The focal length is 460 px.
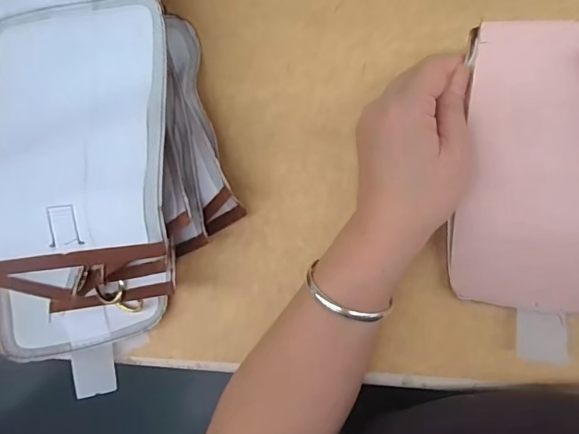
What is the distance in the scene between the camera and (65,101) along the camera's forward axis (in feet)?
1.07

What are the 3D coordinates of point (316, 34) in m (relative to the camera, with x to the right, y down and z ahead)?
(0.023, -0.140, 0.355)

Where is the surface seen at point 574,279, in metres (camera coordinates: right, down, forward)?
(0.185, 0.041, 0.280)

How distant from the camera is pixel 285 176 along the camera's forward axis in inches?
14.06

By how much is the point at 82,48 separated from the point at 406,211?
247 mm

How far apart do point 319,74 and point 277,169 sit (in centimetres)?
7.9

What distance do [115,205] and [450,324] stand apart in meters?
0.24

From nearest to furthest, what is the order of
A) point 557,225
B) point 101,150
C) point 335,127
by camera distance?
1. point 557,225
2. point 101,150
3. point 335,127

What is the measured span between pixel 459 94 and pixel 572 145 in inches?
2.88

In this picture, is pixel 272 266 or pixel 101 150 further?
pixel 272 266

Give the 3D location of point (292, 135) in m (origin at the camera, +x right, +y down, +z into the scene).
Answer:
(0.005, -0.063, 0.357)

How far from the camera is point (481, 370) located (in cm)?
31.2

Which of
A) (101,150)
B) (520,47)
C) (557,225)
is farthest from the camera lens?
(101,150)

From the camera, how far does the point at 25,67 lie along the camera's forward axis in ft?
1.12

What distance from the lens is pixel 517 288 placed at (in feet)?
0.97

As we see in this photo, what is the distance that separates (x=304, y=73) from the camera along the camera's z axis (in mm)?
357

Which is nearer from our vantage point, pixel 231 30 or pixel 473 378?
pixel 473 378

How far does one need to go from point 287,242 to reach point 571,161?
200 millimetres

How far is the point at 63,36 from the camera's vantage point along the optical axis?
340 millimetres

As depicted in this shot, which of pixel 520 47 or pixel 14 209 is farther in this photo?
pixel 14 209

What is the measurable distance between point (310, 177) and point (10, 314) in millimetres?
255

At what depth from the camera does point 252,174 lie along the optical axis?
0.36 meters

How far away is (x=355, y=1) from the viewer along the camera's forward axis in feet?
1.14
